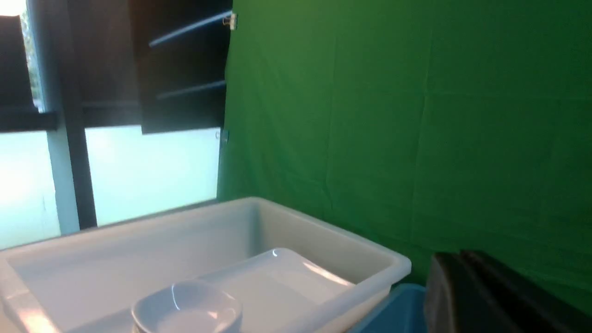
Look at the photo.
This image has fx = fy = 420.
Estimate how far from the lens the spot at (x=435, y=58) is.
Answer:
Roughly 68.0cm
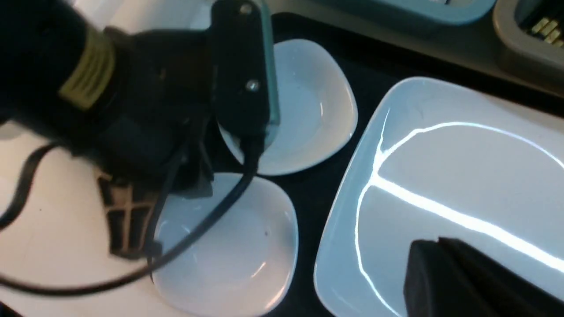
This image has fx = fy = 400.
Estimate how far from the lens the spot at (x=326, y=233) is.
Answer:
Roughly 36.6cm
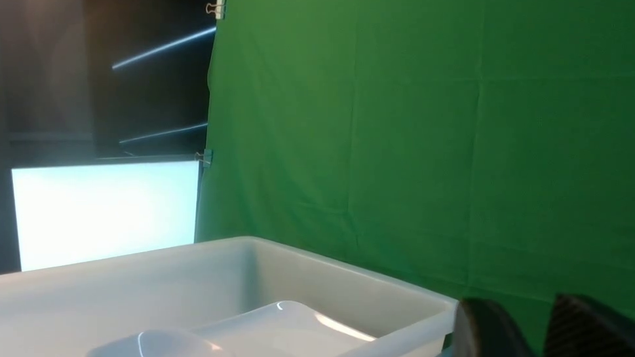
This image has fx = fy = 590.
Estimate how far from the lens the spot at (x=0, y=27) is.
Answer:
Roughly 180.9cm
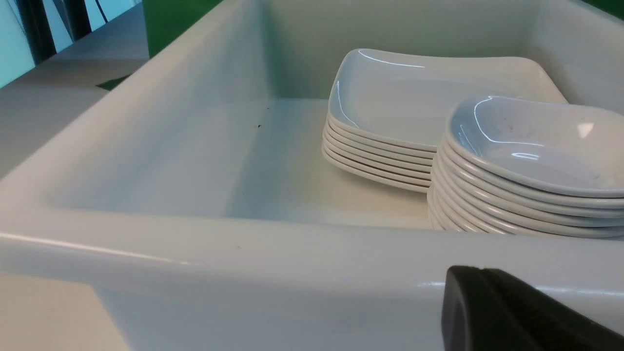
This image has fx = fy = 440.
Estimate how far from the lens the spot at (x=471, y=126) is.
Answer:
Roughly 28.9cm
